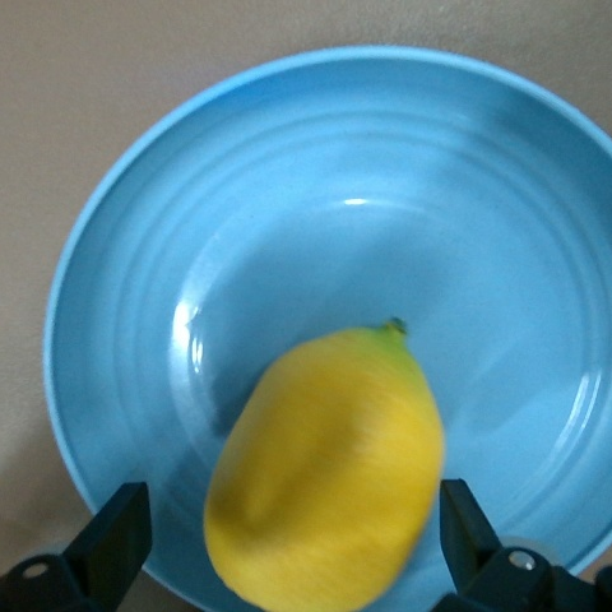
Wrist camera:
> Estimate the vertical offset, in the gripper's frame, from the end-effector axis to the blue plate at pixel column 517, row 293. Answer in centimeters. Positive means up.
6.4
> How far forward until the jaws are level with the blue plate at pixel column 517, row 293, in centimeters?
0.8
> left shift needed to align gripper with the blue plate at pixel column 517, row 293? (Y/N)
N
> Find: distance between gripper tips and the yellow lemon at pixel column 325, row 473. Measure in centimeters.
3.8
